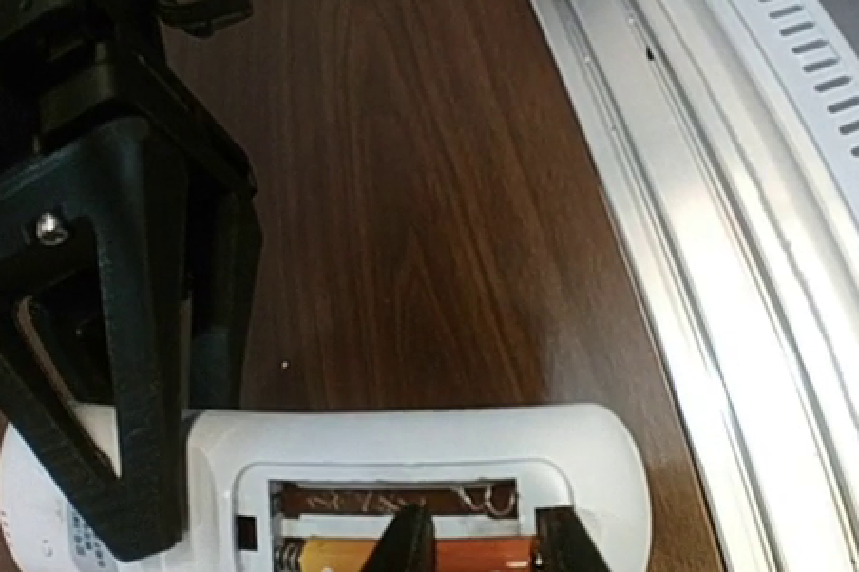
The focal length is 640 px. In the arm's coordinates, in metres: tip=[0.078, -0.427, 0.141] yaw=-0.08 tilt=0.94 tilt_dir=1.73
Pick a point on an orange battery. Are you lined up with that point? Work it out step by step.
Orange battery: at (474, 563)
Going straight down, the gripper lands at: (495, 532)
Error right in the picture ≈ -0.003 m
Error up in the picture ≈ -0.005 m
Picture right, in the arm's axes = (cos(yaw), sin(yaw)) = (cos(-0.08), sin(-0.08)) = (0.997, -0.080)
Picture up, in the arm's axes = (-sin(yaw), cos(yaw)) = (0.080, 0.997)
Move = error right · picture right + error up · picture up = -0.003 · (0.997, -0.080) + (-0.005) · (0.080, 0.997) = (-0.003, -0.005) m
Target = tip + move = (0.078, -0.427) + (-0.003, -0.005) = (0.075, -0.432) m
Length of the move = √((-0.003)² + (-0.005)²) = 0.006 m
Lined up (within 0.02 m)? 0.006 < 0.02, so yes
